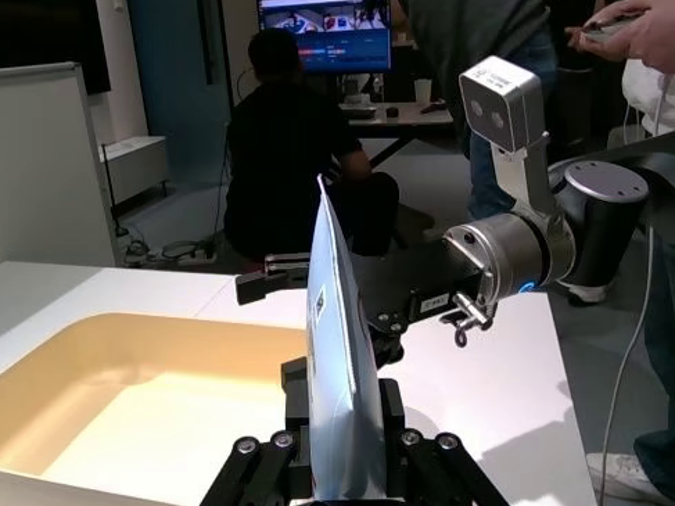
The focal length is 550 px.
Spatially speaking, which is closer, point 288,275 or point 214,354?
point 288,275

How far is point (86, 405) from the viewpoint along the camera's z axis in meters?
0.595

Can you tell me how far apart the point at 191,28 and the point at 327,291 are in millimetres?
3901

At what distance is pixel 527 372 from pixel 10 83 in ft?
3.311

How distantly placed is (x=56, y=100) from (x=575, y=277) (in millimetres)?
1083

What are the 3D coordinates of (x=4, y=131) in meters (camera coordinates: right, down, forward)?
(-0.622, -0.228, 0.984)

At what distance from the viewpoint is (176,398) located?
1.990ft

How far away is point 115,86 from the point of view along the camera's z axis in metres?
3.533

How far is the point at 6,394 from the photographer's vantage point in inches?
20.68

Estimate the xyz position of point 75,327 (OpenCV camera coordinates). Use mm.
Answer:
(-294, 84, 604)

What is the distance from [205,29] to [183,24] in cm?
16.0

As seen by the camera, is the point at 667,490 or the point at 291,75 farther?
the point at 291,75

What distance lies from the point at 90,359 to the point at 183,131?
3515 millimetres

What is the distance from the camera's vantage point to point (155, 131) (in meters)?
3.908

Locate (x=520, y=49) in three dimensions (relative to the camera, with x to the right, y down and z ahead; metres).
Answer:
(0.433, -0.482, 1.282)

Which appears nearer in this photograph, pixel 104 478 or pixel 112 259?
pixel 104 478

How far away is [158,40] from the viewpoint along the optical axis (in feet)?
12.012

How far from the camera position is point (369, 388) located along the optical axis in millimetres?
142

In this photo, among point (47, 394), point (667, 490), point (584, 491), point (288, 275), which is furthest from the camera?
point (667, 490)

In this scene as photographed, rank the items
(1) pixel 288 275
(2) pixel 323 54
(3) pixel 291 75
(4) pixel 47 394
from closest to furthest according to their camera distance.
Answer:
(1) pixel 288 275
(4) pixel 47 394
(3) pixel 291 75
(2) pixel 323 54

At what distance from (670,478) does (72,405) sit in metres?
1.138

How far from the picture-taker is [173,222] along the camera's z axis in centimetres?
318.6

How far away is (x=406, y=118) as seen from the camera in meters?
2.055
